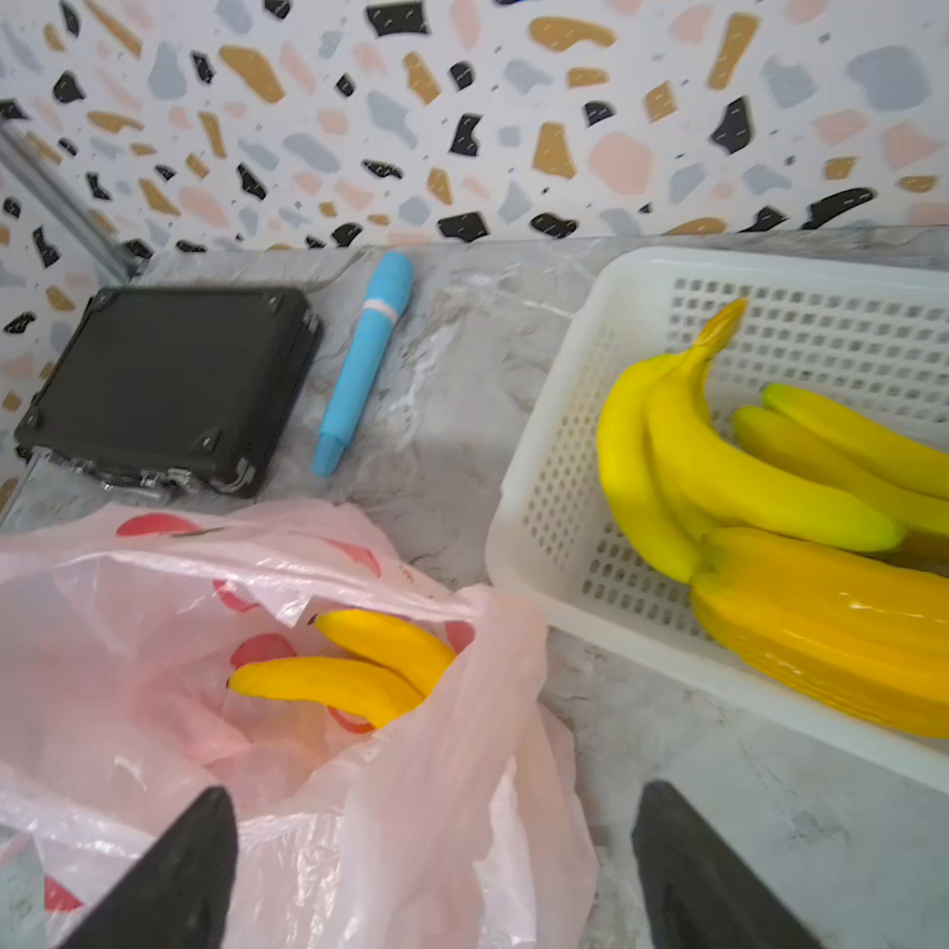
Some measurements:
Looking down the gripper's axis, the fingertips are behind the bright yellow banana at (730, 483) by 0.229 m.
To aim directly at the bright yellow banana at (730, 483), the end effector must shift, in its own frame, down.
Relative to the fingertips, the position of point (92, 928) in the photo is lower.
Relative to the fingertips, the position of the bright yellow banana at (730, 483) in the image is higher.
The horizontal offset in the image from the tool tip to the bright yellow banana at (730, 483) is 0.165 m right.
